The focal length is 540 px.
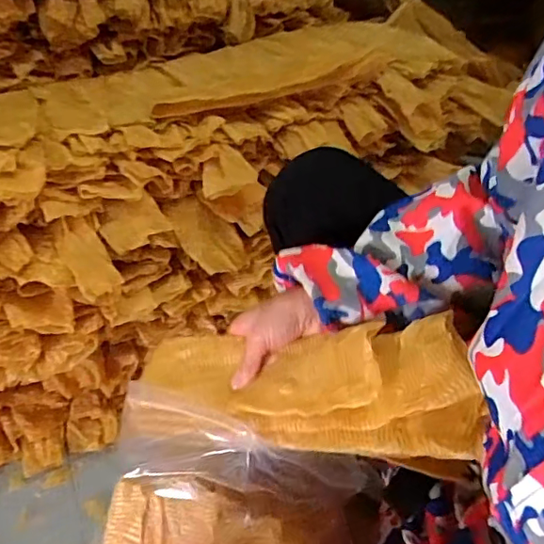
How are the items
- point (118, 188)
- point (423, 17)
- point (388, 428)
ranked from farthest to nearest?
1. point (423, 17)
2. point (118, 188)
3. point (388, 428)

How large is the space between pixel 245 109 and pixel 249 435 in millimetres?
499

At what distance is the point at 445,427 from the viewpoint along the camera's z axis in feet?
1.274

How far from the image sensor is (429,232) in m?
0.461

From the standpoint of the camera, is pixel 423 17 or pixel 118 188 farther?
pixel 423 17

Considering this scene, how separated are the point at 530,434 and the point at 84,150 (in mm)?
598

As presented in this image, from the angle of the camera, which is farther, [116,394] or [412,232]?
[116,394]

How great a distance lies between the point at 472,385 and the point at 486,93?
671 millimetres

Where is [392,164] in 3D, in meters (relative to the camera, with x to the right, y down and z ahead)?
(0.191, -0.170, 0.857)

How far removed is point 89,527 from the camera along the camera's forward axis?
0.696 m

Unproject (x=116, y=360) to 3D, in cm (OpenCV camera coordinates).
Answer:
(-22.5, 12.7, 78.3)

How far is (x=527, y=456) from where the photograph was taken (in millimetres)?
276

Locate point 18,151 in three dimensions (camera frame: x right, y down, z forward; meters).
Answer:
(-0.311, -0.149, 0.666)

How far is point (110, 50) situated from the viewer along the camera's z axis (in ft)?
3.097

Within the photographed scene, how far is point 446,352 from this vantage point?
0.393 m

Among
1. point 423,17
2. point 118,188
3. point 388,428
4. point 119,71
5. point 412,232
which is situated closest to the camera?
point 388,428

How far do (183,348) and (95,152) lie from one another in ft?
0.995

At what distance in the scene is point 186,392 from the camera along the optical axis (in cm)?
49.7

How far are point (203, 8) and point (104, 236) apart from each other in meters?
0.513

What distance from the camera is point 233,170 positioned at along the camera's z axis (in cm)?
70.3

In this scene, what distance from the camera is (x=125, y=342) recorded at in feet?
2.591

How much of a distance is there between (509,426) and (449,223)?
19.7 cm

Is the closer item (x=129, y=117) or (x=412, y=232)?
(x=412, y=232)
